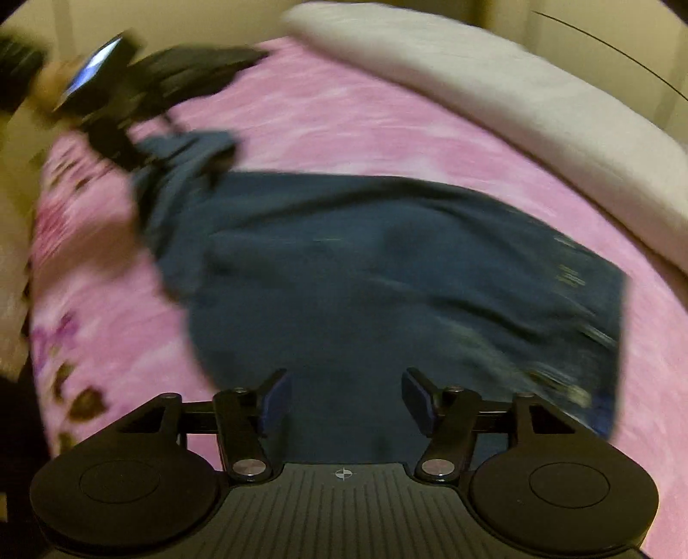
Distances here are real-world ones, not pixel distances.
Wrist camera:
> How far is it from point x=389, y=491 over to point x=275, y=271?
Roughly 25.8 cm in a straight line.
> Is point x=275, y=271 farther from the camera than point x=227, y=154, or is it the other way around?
I think point x=227, y=154.
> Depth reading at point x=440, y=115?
48.9 cm or so.
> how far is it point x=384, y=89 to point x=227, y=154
approx 36.3 cm
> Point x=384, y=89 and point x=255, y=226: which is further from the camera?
That would be point x=384, y=89.
